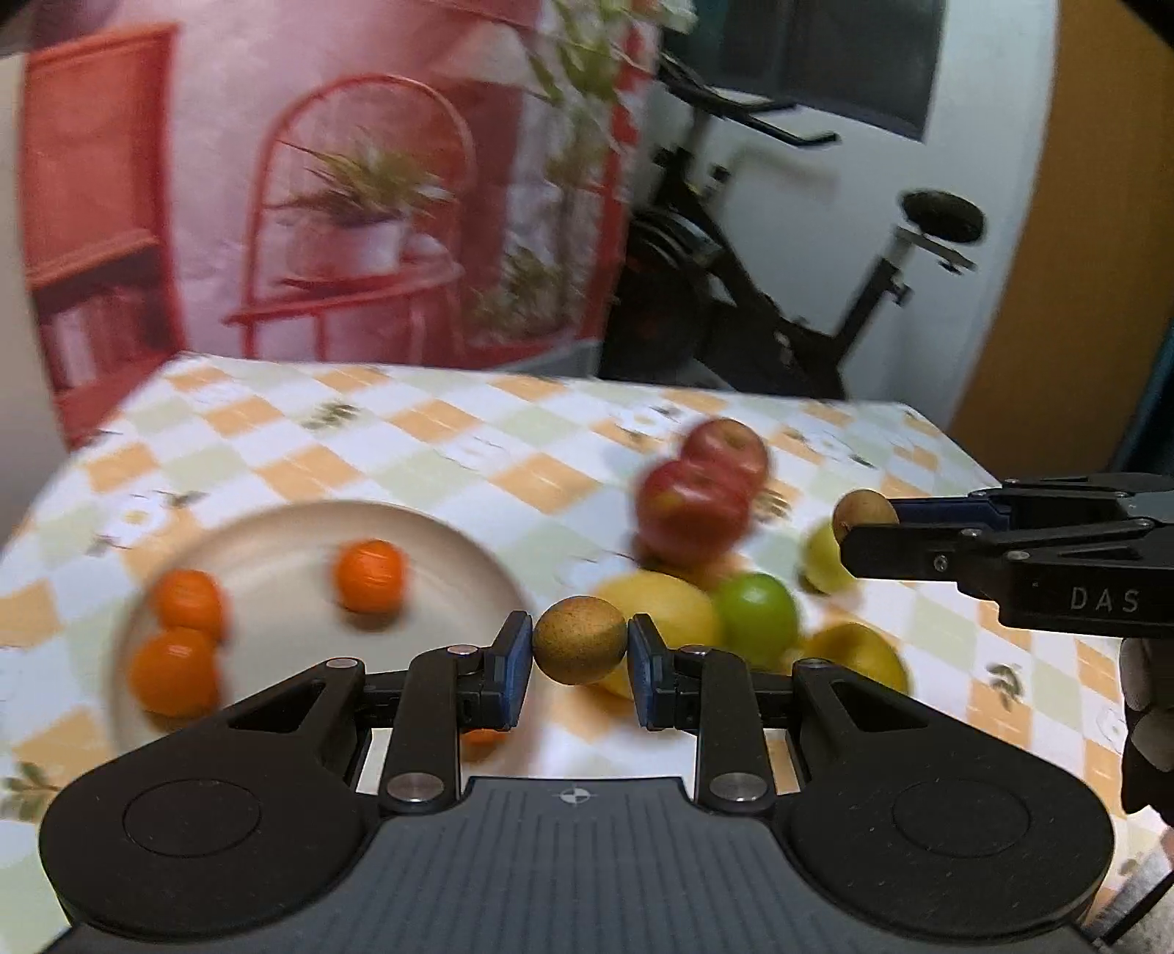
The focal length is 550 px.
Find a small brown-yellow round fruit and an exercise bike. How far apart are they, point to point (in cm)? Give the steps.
Small brown-yellow round fruit: at (580, 637), depth ≈ 14.3 cm
Exercise bike: at (666, 319), depth ≈ 138.4 cm
Gap across the image ≈ 55.7 cm
Depth gap = 138.4 - 14.3 = 124.1 cm
Straight-line distance = sqrt(gap across the image^2 + depth gap^2) = sqrt(55.7^2 + 124.1^2) = 136.0 cm
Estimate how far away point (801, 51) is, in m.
1.126
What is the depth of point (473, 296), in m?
1.008
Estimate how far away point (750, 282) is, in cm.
121.9
